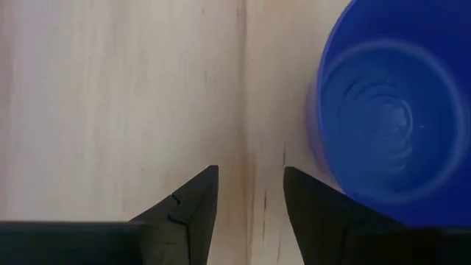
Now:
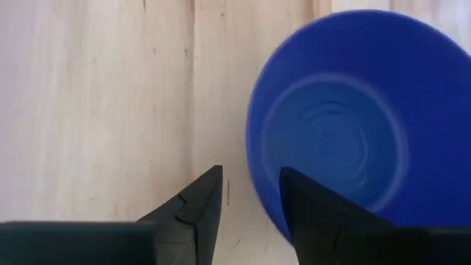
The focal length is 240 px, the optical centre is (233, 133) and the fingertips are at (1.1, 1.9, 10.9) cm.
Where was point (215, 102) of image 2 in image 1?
[271, 67]
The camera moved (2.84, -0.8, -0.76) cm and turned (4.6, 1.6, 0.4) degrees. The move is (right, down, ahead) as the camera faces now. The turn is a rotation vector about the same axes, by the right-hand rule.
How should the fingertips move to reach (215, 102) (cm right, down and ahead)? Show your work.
Match in image 1: (271, 67)
Lens distortion: small
With the camera's turn undone = (271, 67) rotated by (-4.6, -1.6, -0.4) degrees = (263, 87)
Disparity in x = 263 - 215 = 48 px
Pixels from centre = 263 - 233 = 30 px
Depth = (focal length * move right - pixels from centre * move ahead) / disparity = (240 * 2.84 - 30 * (-0.76)) / 48 = (681.6 - (-22.8)) / 48 = 704.4 / 48 = 14.7 cm
Right of the camera = (x - centre x) * depth / focal length = (215 - 233) * 14.7 / 240 = -1.1 cm
Down from the camera = (y - centre y) * depth / focal length = (102 - 133) * 14.7 / 240 = -1.9 cm
Offset = (right, down, depth) - fingertips = (-1.1, -1.9, 14.7) - (1.1, 1.9, 10.9) = (-2.2, -3.8, 3.8) cm
Would the fingertips close on that exact spot? no
